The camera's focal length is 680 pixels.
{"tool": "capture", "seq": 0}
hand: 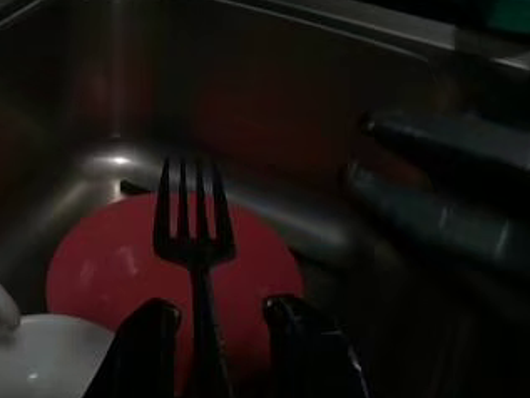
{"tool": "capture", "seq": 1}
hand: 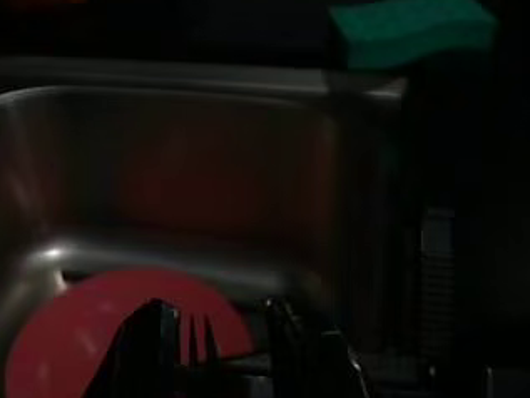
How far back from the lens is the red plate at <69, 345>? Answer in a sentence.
It's about 0.558m away.
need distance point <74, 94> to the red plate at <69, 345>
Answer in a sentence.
That's roughly 0.214m.
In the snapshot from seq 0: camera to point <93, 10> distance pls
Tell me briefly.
Roughly 0.531m from the viewpoint.
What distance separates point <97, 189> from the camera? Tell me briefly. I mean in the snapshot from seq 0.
Around 0.596m.
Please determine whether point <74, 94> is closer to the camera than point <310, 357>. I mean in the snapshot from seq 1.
No.
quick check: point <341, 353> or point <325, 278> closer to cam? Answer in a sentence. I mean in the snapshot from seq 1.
Point <341, 353> sits closer.
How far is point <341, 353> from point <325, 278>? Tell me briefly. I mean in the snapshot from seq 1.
roughly 0.508m
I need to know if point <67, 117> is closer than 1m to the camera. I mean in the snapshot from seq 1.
Yes.
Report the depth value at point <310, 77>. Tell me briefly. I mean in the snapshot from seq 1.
Maybe 0.545m.
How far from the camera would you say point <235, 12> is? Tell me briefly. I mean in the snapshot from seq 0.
0.539m or so.
